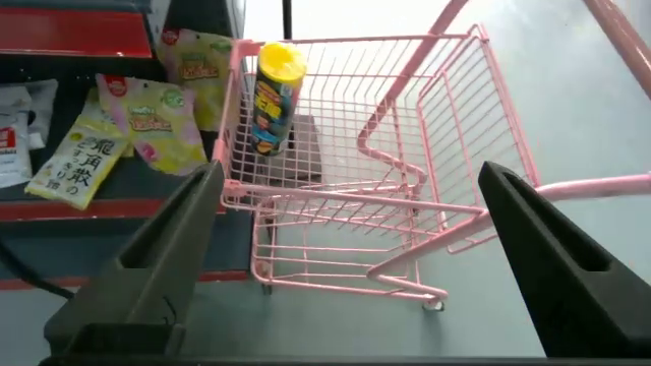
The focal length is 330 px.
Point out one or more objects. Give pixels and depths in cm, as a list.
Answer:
- yellow-lidded can [276, 97]: 48.8 cm

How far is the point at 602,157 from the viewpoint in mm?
1588

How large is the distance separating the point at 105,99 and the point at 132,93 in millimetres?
54

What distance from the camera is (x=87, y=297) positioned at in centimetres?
6.7

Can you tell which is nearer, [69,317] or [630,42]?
[69,317]

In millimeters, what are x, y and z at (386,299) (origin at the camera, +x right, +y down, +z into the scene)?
(217, 403, 1157)

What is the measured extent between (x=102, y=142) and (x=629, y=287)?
2.694 ft

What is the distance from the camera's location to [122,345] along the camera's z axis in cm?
6.1

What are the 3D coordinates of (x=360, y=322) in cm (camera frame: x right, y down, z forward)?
(12.4, 46.5, 111.0)

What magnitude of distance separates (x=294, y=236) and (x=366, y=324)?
383 mm

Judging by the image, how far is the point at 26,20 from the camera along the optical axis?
0.311 meters

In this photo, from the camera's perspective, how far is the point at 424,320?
114.0cm

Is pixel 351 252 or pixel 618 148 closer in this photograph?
pixel 351 252

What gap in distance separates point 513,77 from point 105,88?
6.135ft

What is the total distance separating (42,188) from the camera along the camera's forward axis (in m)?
0.636

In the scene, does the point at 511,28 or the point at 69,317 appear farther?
the point at 511,28

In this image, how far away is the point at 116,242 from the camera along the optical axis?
39.77 inches

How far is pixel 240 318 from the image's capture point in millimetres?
1065
